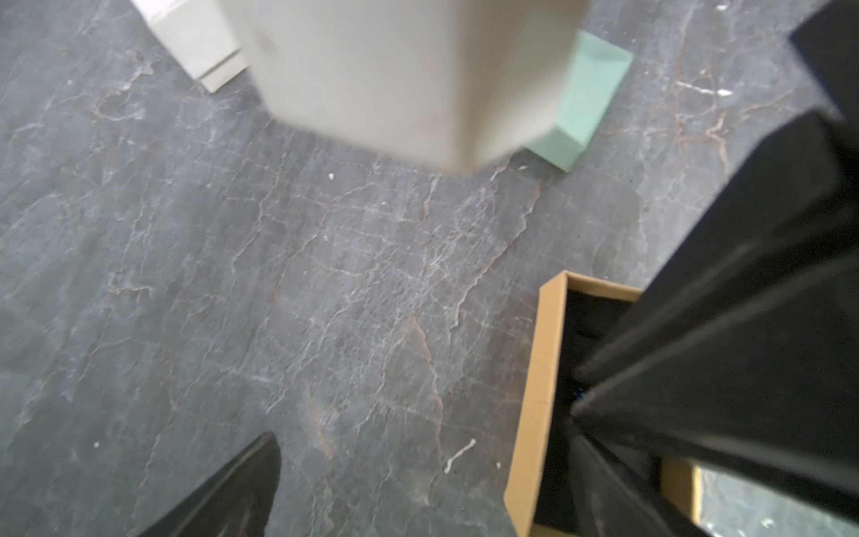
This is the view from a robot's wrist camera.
How much should the hand move up or down, in its own frame, to line up with the mint green box at column 601, row 62? Give it in inches. 4.1 inches up
Is the mint green box at column 601, row 62 still farther away than 6 inches along the line the tool tip is pointing? Answer yes or no. No
how far left or right do the fingers have to go to be in line with the mint green box at column 601, row 62
Give it in inches. 2.9 inches right
